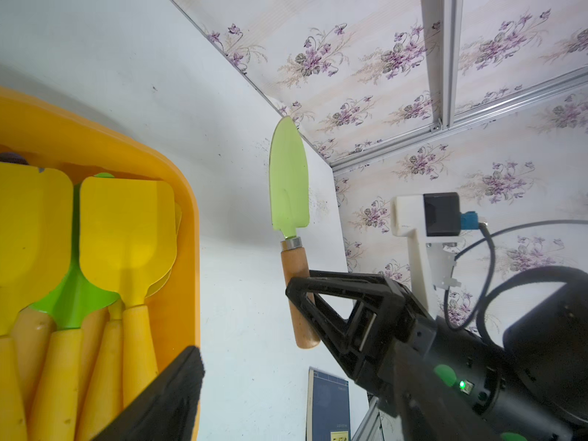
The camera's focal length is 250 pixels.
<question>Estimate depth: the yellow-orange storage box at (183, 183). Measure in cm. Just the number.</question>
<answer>23.6</answer>
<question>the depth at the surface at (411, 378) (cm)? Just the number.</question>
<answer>8.3</answer>
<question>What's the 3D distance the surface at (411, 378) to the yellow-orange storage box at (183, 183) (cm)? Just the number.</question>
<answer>22.5</answer>
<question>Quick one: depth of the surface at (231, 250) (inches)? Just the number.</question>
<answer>14.2</answer>
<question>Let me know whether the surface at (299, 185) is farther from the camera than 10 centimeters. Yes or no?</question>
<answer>Yes.</answer>
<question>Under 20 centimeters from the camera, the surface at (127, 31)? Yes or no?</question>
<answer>No.</answer>
